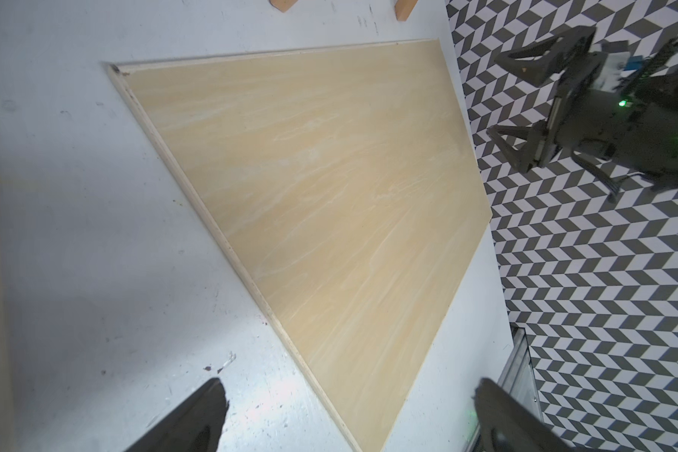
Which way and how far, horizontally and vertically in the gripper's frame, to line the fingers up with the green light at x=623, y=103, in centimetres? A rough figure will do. 29 cm to the right and 9 cm up
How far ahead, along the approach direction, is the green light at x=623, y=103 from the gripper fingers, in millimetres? 213 mm
